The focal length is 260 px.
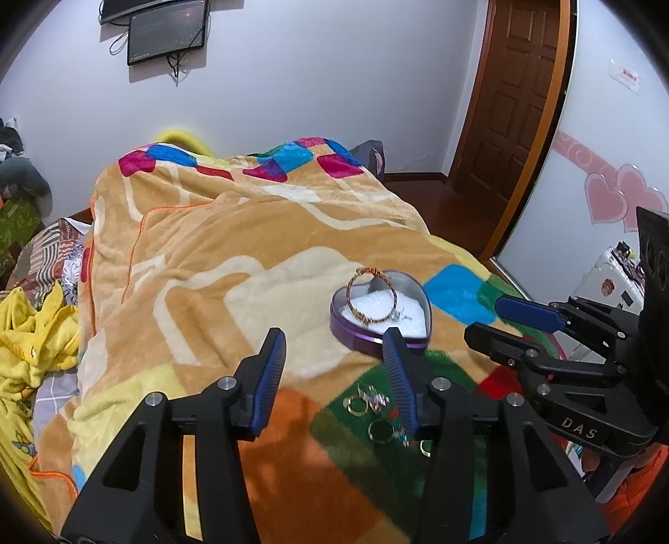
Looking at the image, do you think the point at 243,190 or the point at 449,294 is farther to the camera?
the point at 243,190

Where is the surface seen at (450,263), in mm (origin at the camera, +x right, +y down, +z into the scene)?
(166, -9, 343)

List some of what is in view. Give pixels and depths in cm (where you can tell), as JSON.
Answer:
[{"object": "red-and-gold braided bracelet", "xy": [373, 292]}, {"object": "orange patchwork blanket", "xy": [251, 234], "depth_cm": 32.0}, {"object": "brown door", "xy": [514, 96], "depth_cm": 116.9}, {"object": "purple heart-shaped tin", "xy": [368, 334], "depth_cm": 21.8}]

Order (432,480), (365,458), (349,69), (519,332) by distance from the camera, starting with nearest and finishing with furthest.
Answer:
(432,480)
(365,458)
(519,332)
(349,69)

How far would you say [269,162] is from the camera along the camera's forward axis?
70.7cm

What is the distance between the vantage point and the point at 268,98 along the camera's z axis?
1.134 m

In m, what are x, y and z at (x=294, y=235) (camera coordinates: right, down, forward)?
(-0.053, -0.045, 0.335)

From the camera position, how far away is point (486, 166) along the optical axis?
5.395ft

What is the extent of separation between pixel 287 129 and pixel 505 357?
1.522 metres

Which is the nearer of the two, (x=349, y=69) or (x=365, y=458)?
(x=365, y=458)

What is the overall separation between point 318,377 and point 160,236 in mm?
375

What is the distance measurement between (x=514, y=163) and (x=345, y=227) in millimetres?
1789

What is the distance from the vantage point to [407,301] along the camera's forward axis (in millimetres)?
267

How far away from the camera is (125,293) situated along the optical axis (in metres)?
0.323

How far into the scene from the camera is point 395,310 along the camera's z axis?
255 millimetres

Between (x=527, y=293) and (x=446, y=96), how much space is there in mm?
1570

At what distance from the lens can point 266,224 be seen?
335mm

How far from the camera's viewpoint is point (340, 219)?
383mm
